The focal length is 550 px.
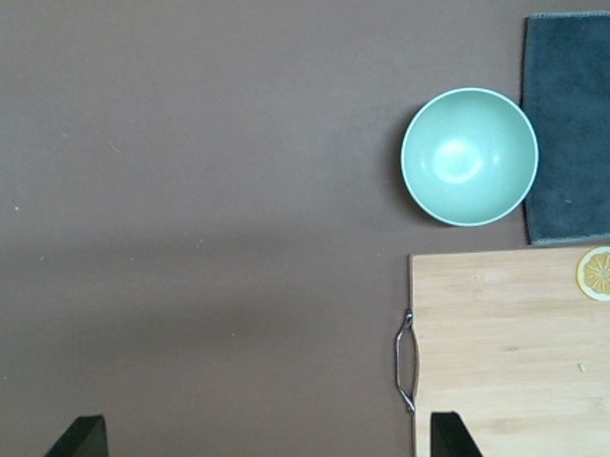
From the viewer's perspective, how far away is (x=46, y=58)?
22.54 inches

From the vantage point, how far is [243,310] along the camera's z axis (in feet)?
1.960

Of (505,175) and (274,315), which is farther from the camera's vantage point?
(274,315)

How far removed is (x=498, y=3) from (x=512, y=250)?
0.258 metres

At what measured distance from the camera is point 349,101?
575 mm

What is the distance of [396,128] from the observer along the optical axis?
1.894 ft

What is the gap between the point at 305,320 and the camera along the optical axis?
1.963 ft

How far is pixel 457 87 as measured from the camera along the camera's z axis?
57.3 centimetres

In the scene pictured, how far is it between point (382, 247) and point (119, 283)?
0.939 feet

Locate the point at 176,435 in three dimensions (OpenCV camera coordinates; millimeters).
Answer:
(-143, 230, 612)

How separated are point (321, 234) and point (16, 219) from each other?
32.9 centimetres

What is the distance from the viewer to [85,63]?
1.878 feet

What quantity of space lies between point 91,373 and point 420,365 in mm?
360

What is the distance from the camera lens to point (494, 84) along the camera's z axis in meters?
0.572

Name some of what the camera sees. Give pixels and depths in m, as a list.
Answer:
- cutting board [558,355]: 0.589 m

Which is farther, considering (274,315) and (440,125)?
(274,315)

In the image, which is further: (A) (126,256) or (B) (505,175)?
(A) (126,256)

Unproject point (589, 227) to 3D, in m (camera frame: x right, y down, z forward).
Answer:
(0.304, -0.001, 0.583)
